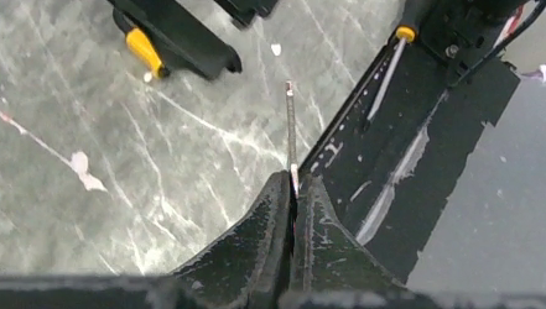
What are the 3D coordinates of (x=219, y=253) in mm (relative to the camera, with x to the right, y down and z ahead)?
(-9, 17, 93)

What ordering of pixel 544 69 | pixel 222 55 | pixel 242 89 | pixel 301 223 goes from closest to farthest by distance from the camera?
pixel 301 223 → pixel 222 55 → pixel 242 89 → pixel 544 69

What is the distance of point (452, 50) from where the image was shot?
1.566 feet

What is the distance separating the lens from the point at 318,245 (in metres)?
0.095

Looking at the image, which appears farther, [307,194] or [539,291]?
[539,291]

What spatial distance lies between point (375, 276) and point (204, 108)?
1.133 feet

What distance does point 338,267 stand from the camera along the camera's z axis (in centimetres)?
8.5

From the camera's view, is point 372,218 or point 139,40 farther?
point 372,218

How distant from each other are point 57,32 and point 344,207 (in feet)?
0.830

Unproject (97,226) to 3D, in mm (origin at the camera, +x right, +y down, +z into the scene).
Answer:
(-118, 49, 377)

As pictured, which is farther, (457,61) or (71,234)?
(457,61)

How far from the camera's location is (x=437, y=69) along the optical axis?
0.483 metres

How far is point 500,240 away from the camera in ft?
1.516

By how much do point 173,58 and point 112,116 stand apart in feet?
0.272

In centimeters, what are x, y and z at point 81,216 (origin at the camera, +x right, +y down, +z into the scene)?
(-12.8, 4.2, 37.5)

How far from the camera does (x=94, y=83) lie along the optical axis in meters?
0.397

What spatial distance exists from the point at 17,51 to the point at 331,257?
1.192ft

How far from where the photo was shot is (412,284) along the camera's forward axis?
429mm

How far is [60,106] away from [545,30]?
47.1cm

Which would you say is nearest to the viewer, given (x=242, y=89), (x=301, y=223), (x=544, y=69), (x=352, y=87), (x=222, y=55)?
(x=301, y=223)

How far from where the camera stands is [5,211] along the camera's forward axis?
363mm

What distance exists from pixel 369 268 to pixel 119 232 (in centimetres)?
32.1

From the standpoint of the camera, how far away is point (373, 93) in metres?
0.460
